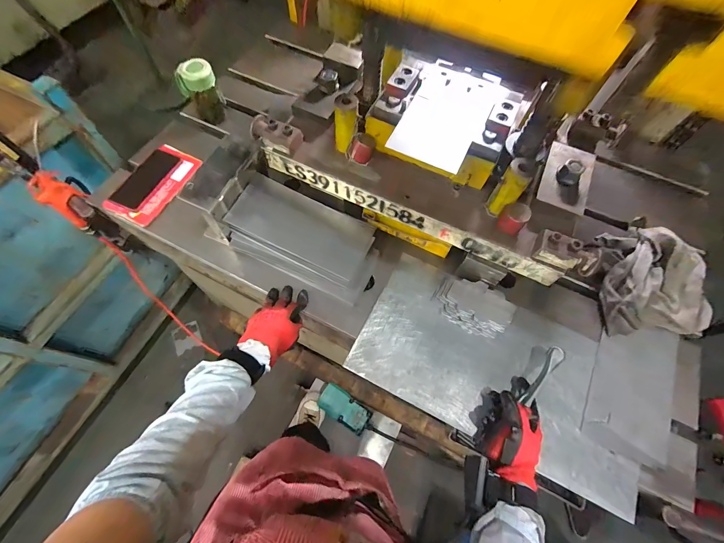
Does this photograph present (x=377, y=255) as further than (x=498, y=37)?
Yes

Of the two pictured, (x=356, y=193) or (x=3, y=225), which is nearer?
(x=356, y=193)

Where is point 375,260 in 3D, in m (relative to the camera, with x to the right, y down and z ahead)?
(0.028, -0.023, 0.660)

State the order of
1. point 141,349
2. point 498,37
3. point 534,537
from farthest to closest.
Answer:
point 141,349, point 534,537, point 498,37

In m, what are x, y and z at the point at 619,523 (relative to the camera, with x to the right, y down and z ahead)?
(1.209, 1.183, 1.516)

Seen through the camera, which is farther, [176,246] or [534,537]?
[176,246]

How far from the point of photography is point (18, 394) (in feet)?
3.583

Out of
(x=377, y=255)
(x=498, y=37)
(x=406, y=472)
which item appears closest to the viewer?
(x=498, y=37)

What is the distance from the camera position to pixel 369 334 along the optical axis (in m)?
0.600

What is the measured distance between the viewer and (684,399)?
1.912 feet

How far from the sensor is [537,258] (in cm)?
52.5

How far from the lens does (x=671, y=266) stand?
2.073 feet

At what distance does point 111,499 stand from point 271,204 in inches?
19.35

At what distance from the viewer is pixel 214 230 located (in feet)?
2.183

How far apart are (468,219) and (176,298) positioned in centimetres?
149.1

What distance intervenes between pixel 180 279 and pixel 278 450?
1182 mm

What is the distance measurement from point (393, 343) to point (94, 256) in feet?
3.614

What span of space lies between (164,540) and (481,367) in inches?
19.48

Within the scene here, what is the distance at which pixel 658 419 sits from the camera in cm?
55.8

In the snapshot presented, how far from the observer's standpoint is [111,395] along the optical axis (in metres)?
1.421

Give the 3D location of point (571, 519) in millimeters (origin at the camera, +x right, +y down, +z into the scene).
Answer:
(911, 1076, 1400)

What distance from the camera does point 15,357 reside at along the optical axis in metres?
0.968

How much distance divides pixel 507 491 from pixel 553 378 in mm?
222
